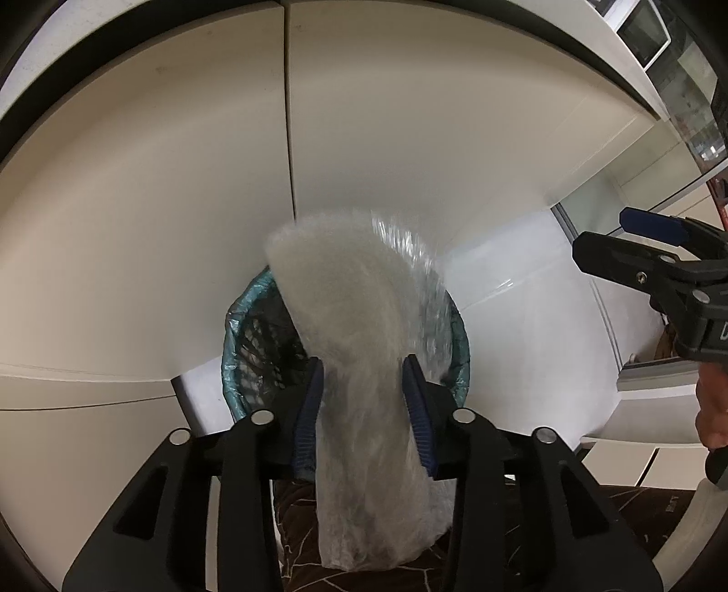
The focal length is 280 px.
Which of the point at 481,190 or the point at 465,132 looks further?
the point at 481,190

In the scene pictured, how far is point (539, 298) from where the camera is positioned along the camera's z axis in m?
0.958

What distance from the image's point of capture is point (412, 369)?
4.35 inches

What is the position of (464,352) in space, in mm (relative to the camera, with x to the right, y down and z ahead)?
(122, 62, 312)

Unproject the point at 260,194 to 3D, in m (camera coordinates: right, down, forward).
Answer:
(-0.074, -0.078, 0.188)

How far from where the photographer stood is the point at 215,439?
0.238 ft

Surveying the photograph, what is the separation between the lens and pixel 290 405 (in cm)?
8.6

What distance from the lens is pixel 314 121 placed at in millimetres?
144

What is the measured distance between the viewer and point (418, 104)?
162mm

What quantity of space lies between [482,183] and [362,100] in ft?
0.922

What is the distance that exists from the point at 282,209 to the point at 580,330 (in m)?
1.286

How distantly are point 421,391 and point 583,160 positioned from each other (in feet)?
2.298

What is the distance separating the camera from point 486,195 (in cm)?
42.1

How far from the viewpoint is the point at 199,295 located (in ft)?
0.928

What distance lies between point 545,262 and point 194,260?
4.034ft

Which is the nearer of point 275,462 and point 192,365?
point 275,462

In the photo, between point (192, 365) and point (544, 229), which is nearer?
point (192, 365)
